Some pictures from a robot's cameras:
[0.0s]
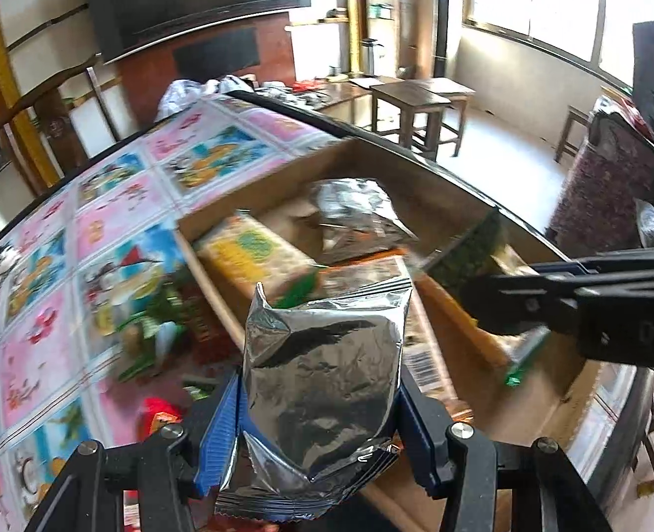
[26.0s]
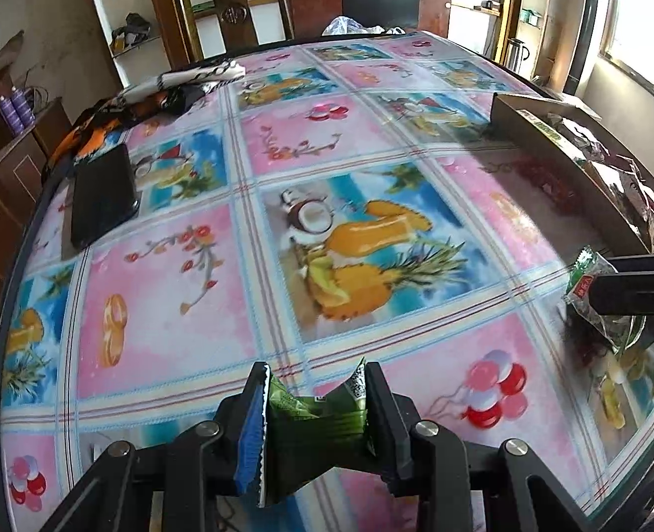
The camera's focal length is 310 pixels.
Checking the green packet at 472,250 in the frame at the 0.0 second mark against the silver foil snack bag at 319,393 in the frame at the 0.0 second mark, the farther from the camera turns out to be the green packet.
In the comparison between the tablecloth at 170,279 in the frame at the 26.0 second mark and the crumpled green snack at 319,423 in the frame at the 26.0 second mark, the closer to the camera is the crumpled green snack.
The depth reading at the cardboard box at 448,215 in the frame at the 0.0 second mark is 257 mm.
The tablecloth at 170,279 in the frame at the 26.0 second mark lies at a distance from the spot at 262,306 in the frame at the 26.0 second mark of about 69 mm.
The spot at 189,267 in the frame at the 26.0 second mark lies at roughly 186 mm from the camera.
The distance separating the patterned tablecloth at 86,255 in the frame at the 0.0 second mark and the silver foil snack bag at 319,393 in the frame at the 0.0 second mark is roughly 332 mm.
